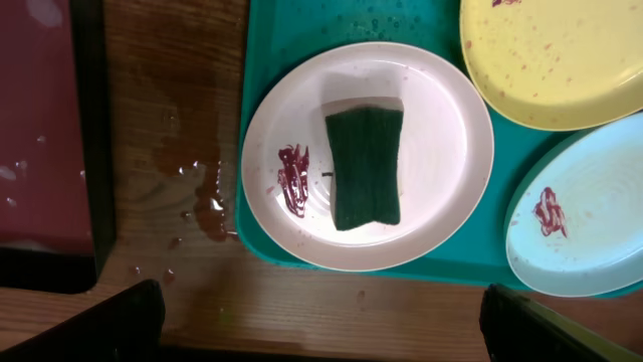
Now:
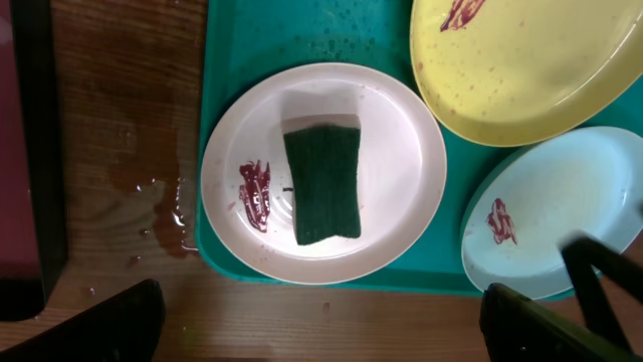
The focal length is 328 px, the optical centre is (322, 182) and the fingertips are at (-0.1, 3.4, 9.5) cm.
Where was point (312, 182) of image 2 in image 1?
[353, 166]
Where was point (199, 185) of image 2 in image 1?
[239, 168]
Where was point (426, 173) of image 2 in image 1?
[471, 159]
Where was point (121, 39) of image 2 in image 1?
[166, 23]
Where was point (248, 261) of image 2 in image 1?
[286, 246]
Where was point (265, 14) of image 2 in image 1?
out of view
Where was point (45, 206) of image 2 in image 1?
[97, 187]
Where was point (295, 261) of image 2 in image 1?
[332, 248]
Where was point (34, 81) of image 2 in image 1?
[88, 66]
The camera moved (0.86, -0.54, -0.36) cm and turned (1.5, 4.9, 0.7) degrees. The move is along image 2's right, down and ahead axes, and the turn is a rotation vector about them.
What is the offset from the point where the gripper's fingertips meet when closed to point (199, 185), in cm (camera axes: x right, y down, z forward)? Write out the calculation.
Match in image 1: (239, 168)
Lens distortion: small
Without the rotation = (239, 168) rotated by (-1.5, -4.9, -0.7) degrees = (208, 178)
Disparity in x = 208 - 199 = 9 px, too small to triangulate
Estimated depth ≈ 23.9 cm
Right of the camera = (x - centre x) * depth / focal length = (199 - 322) * 23.9 / 328 = -9.0 cm
Down from the camera = (y - centre y) * depth / focal length = (185 - 182) * 23.9 / 328 = 0.2 cm
From the fingertips = (right, down, depth) - fingertips = (-9.0, 0.2, 23.9) - (-0.1, 3.4, 9.5) = (-8.9, -3.2, 14.4) cm
If I closed now, would that point be between the fingertips? no
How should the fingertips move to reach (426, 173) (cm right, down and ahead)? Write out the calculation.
Match in image 1: (471, 159)
Lens distortion: small
Without the rotation = (471, 159) rotated by (-1.5, -4.9, -0.7) degrees = (438, 167)
Disparity in x = 438 - 426 = 12 px
Pixels from centre = 438 - 322 = 116 px
Depth = (focal length * move right - pixels from centre * move ahead) / disparity = (328 * 0.86 - 116 * (-0.36)) / 12 = (282.08 - (-41.76)) / 12 = 323.84 / 12 = 27.0 cm
Right of the camera = (x - centre x) * depth / focal length = (426 - 322) * 27.0 / 328 = 8.6 cm
Down from the camera = (y - centre y) * depth / focal length = (173 - 182) * 27.0 / 328 = -0.7 cm
From the fingertips = (right, down, depth) - fingertips = (8.6, -0.7, 27.0) - (-0.1, 3.4, 9.5) = (8.7, -4.1, 17.5) cm
If I closed now, would that point be between the fingertips? no
